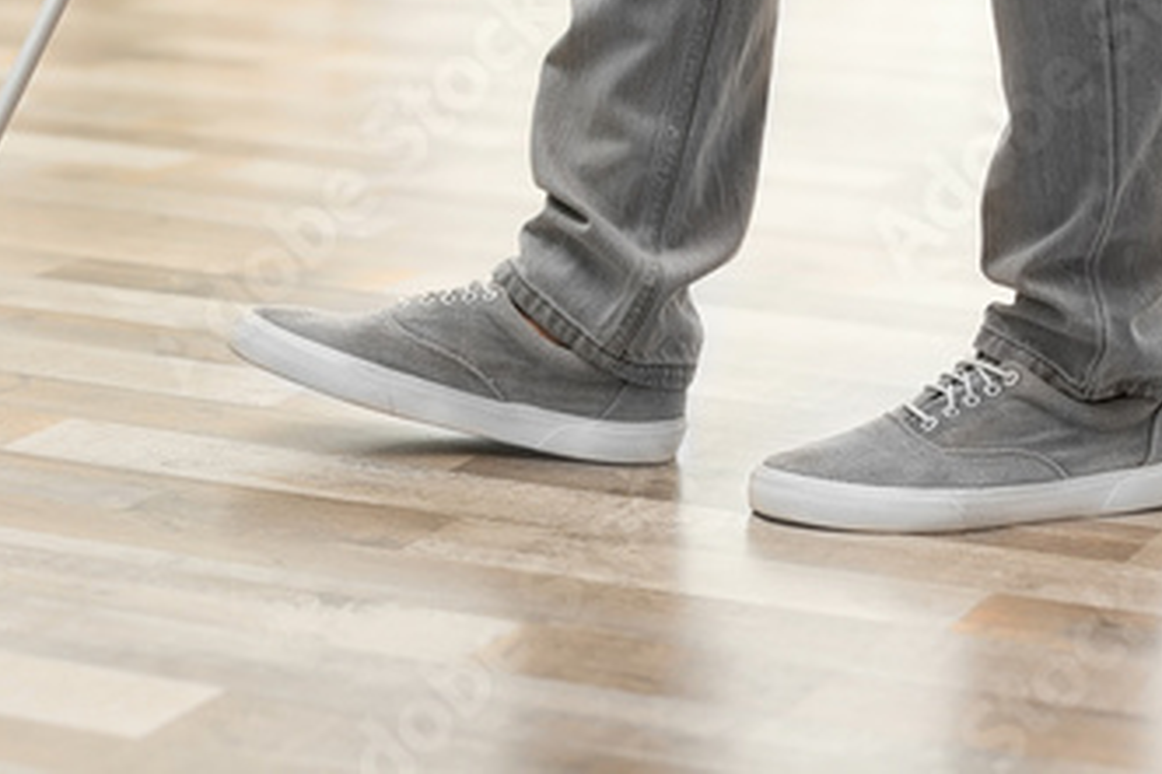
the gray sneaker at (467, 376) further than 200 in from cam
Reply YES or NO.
NO
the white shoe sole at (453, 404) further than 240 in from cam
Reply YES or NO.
NO
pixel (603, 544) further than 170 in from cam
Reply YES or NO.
NO
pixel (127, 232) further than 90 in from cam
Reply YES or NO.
YES
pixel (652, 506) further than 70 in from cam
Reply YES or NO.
YES
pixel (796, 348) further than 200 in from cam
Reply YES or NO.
NO
